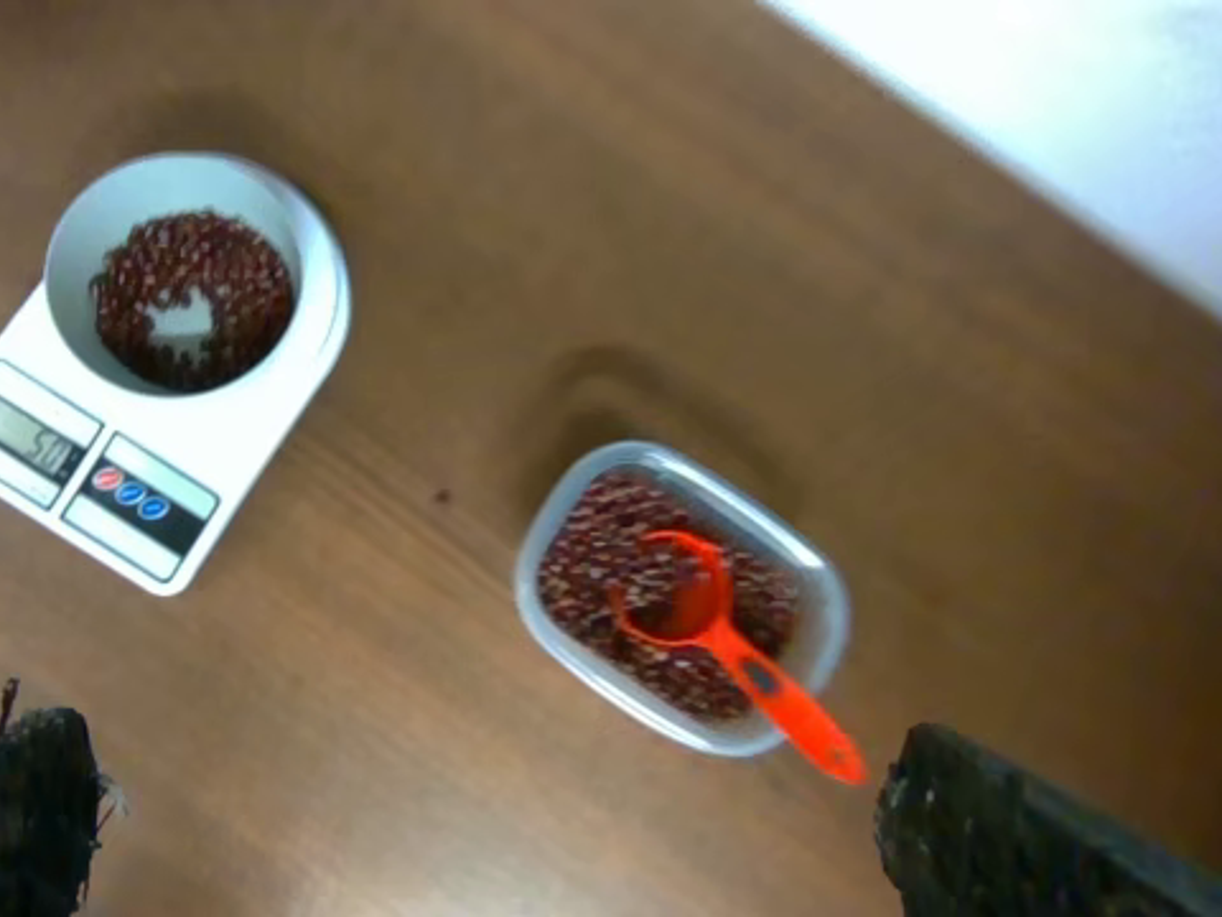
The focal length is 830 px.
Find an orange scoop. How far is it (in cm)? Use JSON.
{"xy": [698, 625], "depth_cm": 42.6}
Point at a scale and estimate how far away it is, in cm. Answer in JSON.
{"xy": [120, 459], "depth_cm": 43.8}
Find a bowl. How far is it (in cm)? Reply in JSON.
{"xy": [744, 737], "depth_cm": 40.1}
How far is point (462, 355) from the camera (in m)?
0.486
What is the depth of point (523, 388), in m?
0.487
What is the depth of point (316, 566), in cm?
46.1
